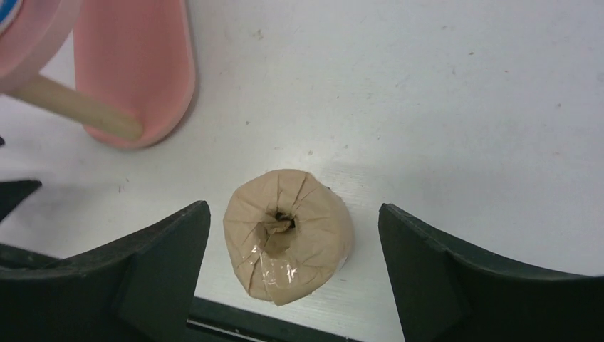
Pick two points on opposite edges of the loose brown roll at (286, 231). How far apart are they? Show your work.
True span: about 10.0 cm
Endpoints: (259, 177), (315, 289)
Span in the image = sqrt((315 - 259)^2 + (289 - 177)^2) = 125 px
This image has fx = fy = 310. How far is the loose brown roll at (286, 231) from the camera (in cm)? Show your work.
Distance from the camera = focal length * true span / span in the image = 310 * 10.0 / 125 = 24.8 cm
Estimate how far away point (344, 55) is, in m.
0.392
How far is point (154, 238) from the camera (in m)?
0.096
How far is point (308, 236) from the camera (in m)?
0.241
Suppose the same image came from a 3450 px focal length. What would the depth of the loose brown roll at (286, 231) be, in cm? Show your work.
Distance from the camera = focal length * true span / span in the image = 3450 * 10.0 / 125 = 276.0 cm
